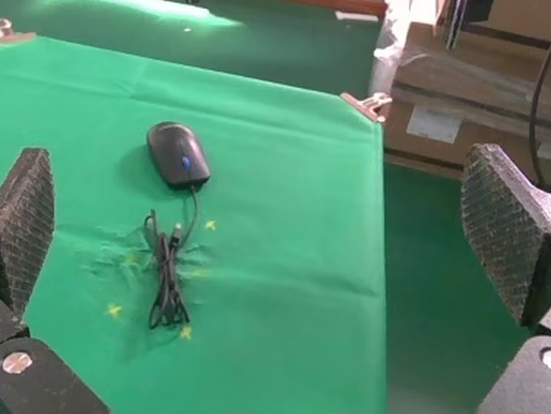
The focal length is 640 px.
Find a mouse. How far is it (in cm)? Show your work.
Pixel: (180, 155)
Edges: (156, 165), (200, 147)
Apparent size = sqrt((200 - 156)^2 + (165 - 147)^2) = 48 px
Real size: about 5.5 cm
Depth = focal length * real size / apparent size = 640 * 5.5 / 48 = 73.3 cm
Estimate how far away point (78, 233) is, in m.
0.629
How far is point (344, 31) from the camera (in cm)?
280.1
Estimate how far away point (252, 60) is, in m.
2.513
